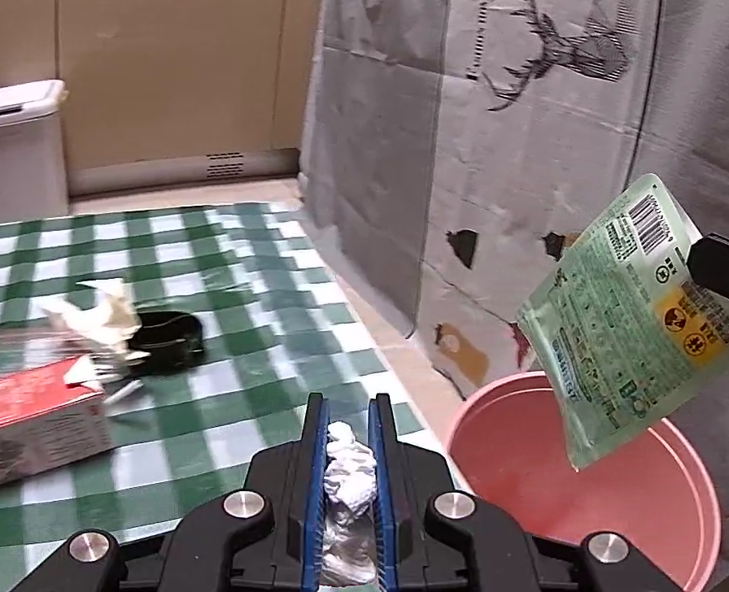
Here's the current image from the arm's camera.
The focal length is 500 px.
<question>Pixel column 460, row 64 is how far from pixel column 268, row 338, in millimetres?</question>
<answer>469</answer>
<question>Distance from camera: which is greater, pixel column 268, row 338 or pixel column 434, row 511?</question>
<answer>pixel column 268, row 338</answer>
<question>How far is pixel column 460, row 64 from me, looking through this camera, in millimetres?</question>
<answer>616</answer>
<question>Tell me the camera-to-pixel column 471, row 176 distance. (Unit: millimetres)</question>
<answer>656</answer>
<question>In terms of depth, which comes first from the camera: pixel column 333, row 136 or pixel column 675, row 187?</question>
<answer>pixel column 675, row 187</answer>
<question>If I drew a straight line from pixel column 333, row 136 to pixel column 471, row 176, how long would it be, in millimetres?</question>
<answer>461</answer>
